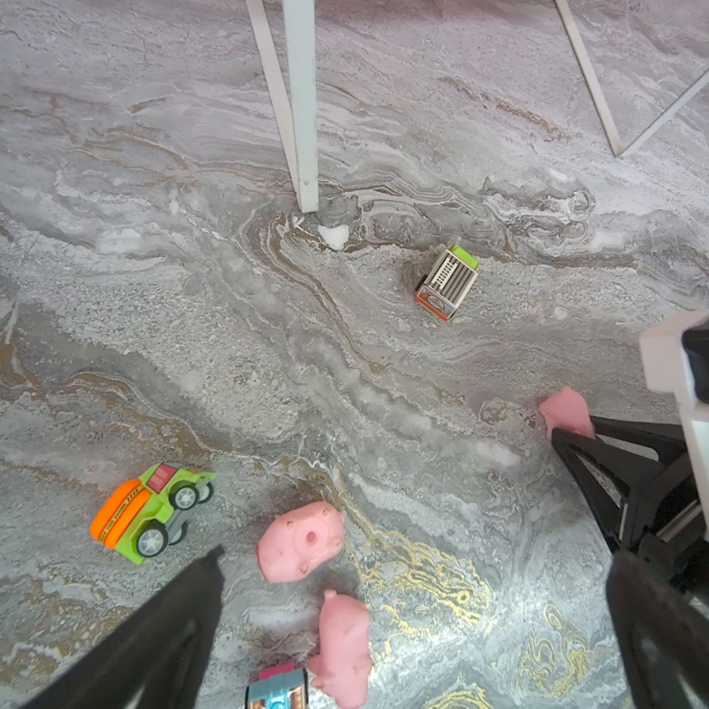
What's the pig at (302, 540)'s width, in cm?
Around 3.1 centimeters
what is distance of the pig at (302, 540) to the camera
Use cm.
Around 20.8 centimeters
